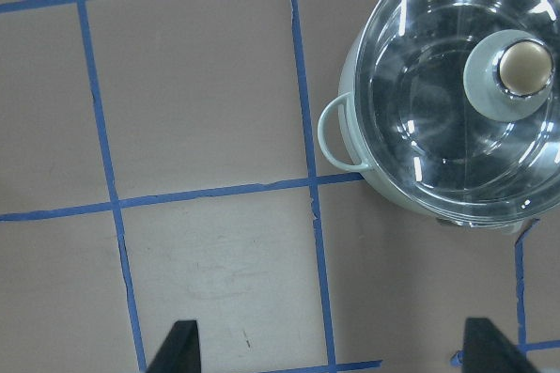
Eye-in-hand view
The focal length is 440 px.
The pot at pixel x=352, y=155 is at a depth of 17.4 inches.
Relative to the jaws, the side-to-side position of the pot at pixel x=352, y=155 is 1.4 inches right.
